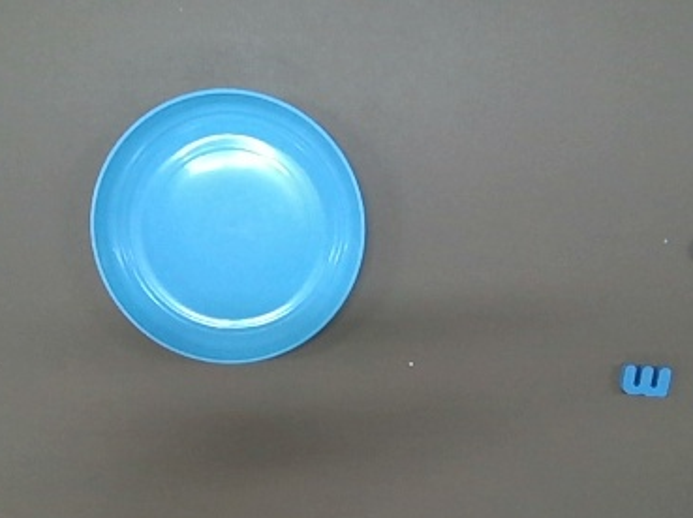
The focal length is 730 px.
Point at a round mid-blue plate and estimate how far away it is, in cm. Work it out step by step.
Position in the image: (226, 205)
Edges: (91, 226), (363, 226)
Apparent span = 363 − 91 = 272 px
Actual span ≈ 19.7 cm
Distance = focal length × actual span / apparent span = 730 × 19.7 / 272 = 52.9 cm
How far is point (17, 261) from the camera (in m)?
0.551
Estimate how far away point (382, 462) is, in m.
0.580
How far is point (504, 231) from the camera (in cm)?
54.7
